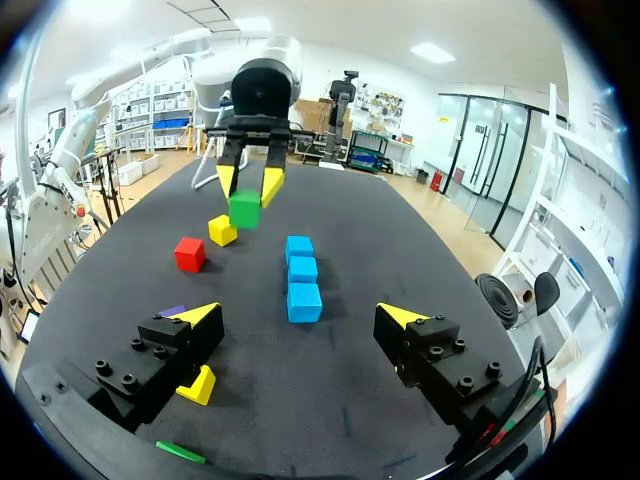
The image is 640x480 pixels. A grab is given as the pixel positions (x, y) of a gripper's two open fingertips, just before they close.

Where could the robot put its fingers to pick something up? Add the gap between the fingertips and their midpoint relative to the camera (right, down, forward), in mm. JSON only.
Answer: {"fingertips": [[173, 264], [209, 253]], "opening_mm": 52, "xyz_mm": [-147, 34, 241]}

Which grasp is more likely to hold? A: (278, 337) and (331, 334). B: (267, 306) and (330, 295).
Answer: B

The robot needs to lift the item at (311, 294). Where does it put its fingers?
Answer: [[277, 307], [325, 307]]

